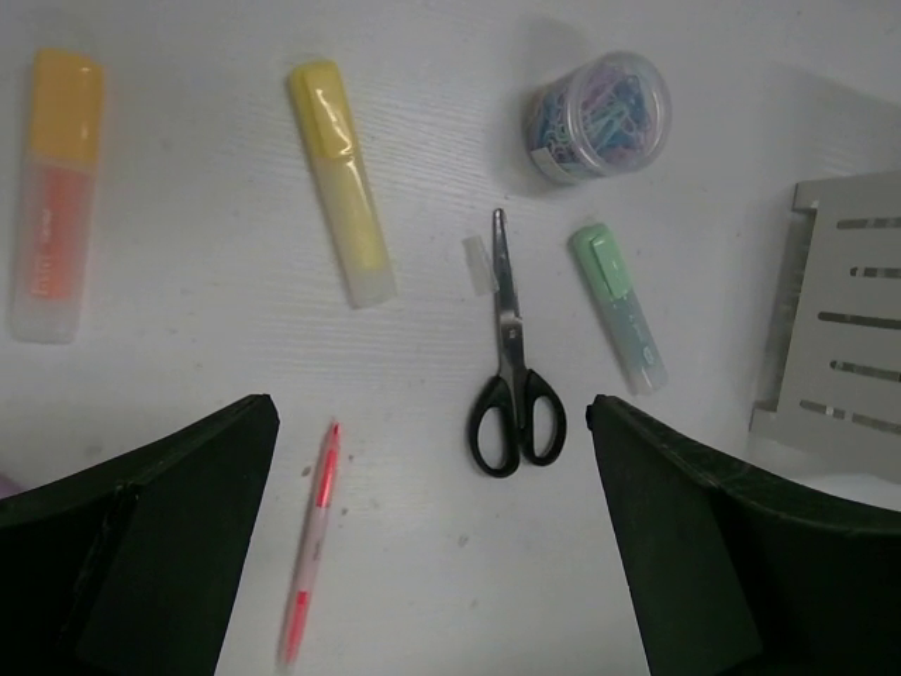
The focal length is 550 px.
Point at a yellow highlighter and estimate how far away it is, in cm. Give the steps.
Pixel: (314, 83)
Endpoints: (309, 63), (376, 303)
Size in pixels = √((376 - 309)² + (303 - 63)²) = 249 px
Actual size ≈ 11.7 cm
Distance = focal length · actual size / size in pixels = 550 · 11.7 / 249 = 25.8 cm
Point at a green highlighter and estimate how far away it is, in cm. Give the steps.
Pixel: (593, 245)
Endpoints: (603, 317), (638, 302)
Size in pixels = √((638 - 603)² + (317 - 302)²) = 38 px
Actual size ≈ 2.3 cm
Distance = focal length · actual size / size in pixels = 550 · 2.3 / 38 = 33.3 cm
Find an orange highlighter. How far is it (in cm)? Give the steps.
Pixel: (66, 92)
Endpoints: (44, 342), (71, 52)
Size in pixels = √((71 - 44)² + (342 - 52)²) = 291 px
Actual size ≈ 12.0 cm
Distance = focal length · actual size / size in pixels = 550 · 12.0 / 291 = 22.7 cm
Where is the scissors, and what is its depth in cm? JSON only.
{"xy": [514, 390], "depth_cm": 32.9}
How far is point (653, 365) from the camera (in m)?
0.356
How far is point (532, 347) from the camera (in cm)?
33.4
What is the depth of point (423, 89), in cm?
28.5
